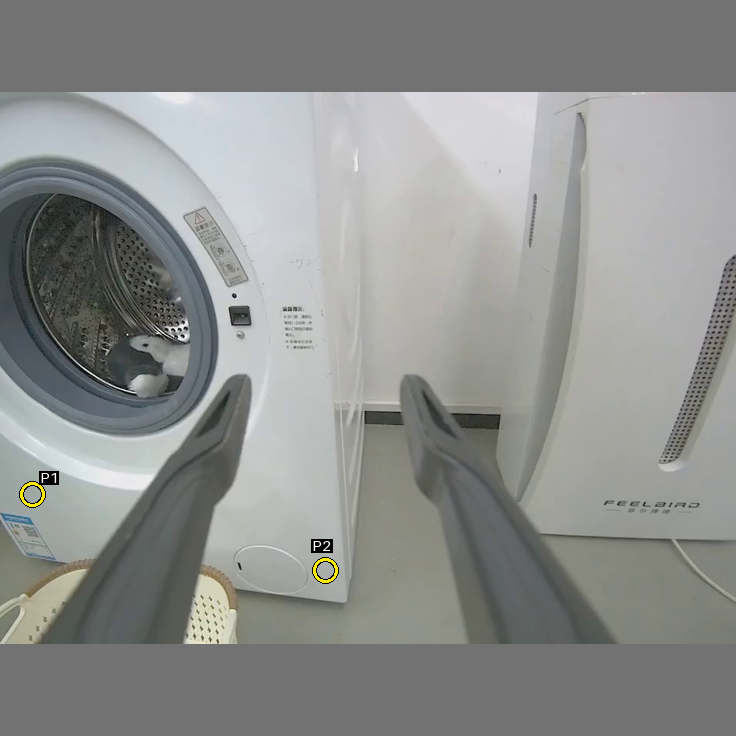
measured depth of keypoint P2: 54 cm.
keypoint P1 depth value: 53 cm.
